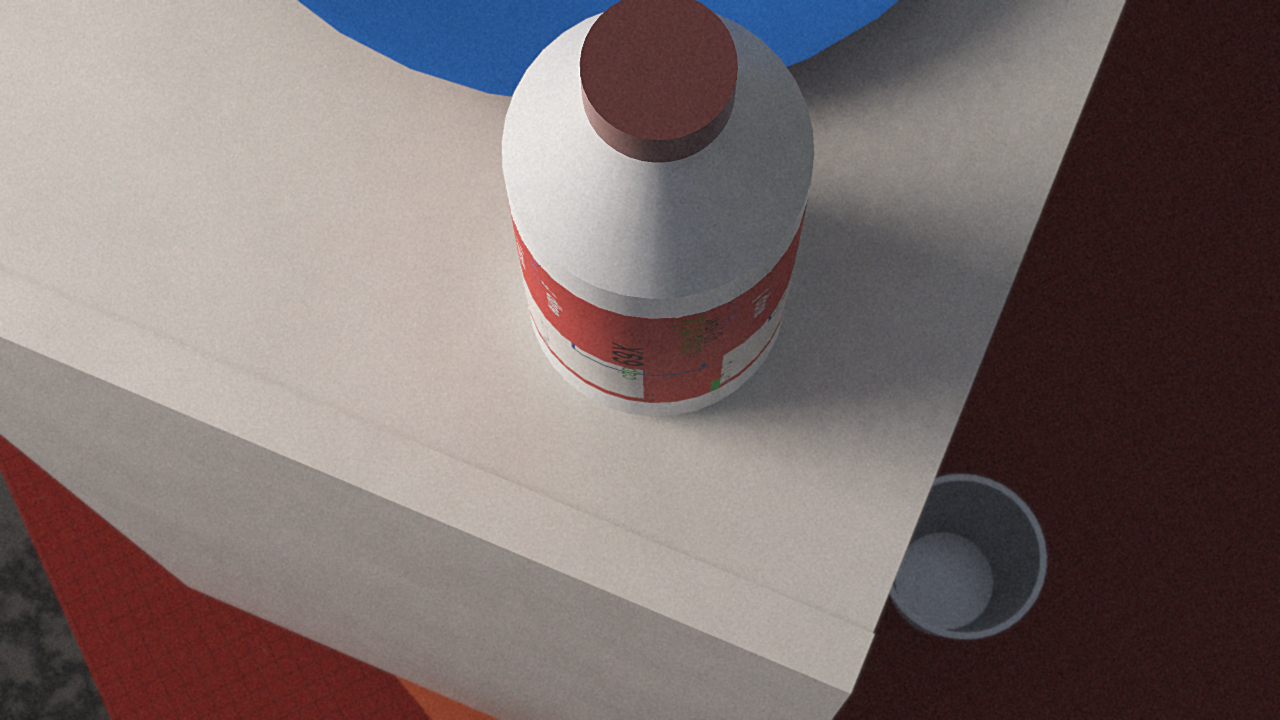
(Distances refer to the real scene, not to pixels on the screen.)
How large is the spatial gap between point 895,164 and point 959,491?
1.737ft

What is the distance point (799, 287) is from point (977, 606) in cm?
59.4

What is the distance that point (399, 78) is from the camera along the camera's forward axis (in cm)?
61.4

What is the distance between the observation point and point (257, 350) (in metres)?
0.596

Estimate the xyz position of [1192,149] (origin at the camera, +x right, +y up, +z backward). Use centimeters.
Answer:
(28.5, 10.9, -122.6)

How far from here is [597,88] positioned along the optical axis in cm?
44.8

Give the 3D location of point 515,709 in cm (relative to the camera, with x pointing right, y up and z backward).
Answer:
(-5.5, -15.5, -105.3)

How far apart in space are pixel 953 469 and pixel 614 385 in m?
0.641

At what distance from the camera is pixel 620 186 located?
46.8 cm

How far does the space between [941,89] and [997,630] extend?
0.520 meters

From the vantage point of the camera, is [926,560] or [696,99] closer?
[696,99]

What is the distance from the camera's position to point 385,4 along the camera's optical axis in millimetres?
602

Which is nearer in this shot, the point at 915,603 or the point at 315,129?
the point at 315,129

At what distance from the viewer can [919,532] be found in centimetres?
116.3

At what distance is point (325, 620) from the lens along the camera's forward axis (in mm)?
1020

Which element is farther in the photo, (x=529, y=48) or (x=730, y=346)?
(x=529, y=48)

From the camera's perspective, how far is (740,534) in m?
0.584

